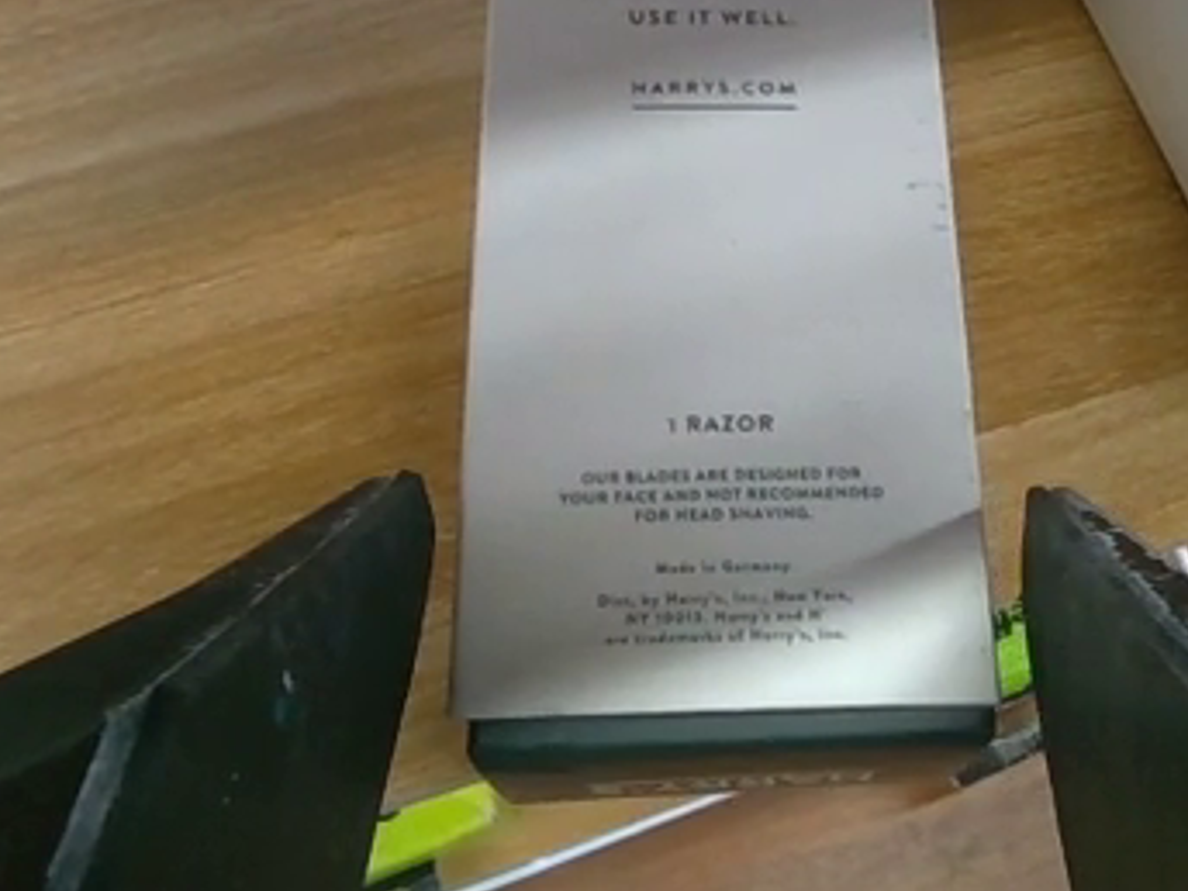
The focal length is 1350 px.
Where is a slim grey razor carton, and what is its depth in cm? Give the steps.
Position in the image: (723, 215)
Endpoints: (475, 300), (954, 269)
Apparent span = sqrt((954 - 475)**2 + (300 - 269)**2) = 480 px
Physical span ~ 5.4 cm
Depth = focal length * physical span / apparent span = 1350 * 5.4 / 480 = 15.2 cm
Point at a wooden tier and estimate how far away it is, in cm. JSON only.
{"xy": [84, 250], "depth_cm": 18.7}
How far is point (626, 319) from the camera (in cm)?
15.0
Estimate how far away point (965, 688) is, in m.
0.138
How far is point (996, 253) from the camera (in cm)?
19.6
